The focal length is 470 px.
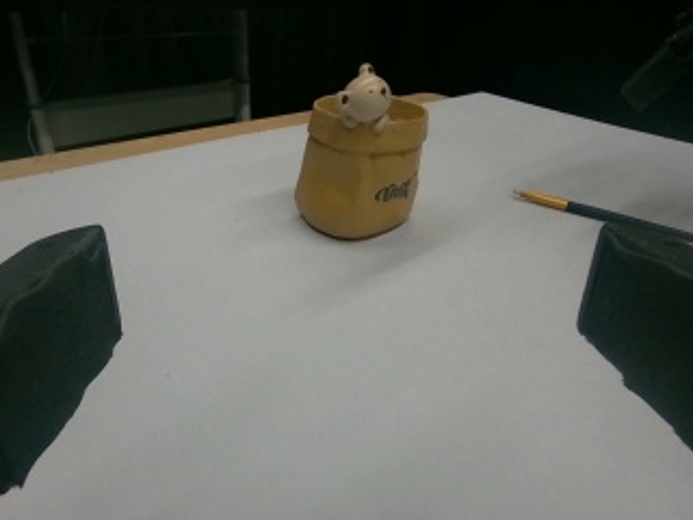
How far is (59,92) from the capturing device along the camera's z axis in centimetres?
170.1

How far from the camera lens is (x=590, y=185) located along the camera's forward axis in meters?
0.431

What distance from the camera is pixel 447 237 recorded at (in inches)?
13.05

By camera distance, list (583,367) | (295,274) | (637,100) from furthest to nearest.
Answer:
(637,100) > (295,274) > (583,367)

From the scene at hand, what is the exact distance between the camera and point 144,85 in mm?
1905

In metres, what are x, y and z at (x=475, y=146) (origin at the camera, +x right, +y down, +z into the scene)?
(0.135, -0.120, 0.504)

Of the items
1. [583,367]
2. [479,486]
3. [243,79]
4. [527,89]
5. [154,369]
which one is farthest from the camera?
[243,79]

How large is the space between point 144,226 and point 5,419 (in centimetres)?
27.2

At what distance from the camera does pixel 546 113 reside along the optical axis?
25.14 inches

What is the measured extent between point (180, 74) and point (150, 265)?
1986mm

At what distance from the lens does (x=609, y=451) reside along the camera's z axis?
0.192 meters

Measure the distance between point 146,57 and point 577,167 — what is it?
74.34 inches

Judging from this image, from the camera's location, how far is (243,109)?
1.864m

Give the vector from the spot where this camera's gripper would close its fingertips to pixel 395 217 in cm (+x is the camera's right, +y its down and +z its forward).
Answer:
(3.5, -2.4, 21.2)

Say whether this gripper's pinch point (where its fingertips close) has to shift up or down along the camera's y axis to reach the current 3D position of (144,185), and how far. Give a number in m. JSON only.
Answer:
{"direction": "up", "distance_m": 0.055}

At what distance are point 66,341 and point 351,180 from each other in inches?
9.18

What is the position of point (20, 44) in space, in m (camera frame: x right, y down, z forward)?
(-0.941, -0.623, 1.287)

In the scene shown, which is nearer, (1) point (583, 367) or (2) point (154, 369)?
(2) point (154, 369)

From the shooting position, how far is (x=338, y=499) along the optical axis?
0.535 feet

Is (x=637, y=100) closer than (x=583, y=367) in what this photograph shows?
No

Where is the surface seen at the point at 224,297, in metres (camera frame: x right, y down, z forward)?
(-0.067, 0.021, 0.252)

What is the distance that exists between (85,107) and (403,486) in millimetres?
1760

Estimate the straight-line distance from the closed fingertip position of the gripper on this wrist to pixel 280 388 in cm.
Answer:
11.6

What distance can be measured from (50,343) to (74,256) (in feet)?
0.047

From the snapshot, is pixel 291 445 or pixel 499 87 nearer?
pixel 291 445

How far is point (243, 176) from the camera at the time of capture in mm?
392

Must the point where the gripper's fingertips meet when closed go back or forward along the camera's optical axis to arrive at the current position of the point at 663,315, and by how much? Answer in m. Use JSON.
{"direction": "back", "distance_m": 0.033}
